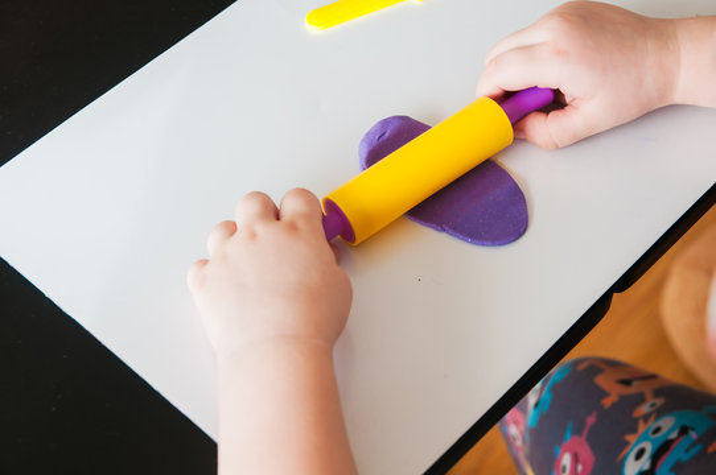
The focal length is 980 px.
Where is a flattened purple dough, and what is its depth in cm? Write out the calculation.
Pixel: (460, 199)
Edge pixels: (367, 132), (522, 234)
Size in the image = sqrt((522 - 367)^2 + (234 - 132)^2) = 186 px
True size ≈ 7.7 cm
Depth = focal length * true size / size in the image = 980 * 7.7 / 186 = 40.6 cm
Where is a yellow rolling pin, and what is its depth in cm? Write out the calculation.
Pixel: (426, 166)
Edge pixels: (325, 230), (550, 90)
Size in the image = sqrt((550 - 325)^2 + (230 - 90)^2) = 265 px
True size ≈ 10.8 cm
Depth = focal length * true size / size in the image = 980 * 10.8 / 265 = 39.9 cm
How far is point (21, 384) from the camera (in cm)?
41.1
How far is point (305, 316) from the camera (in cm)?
36.3
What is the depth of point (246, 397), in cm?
35.0
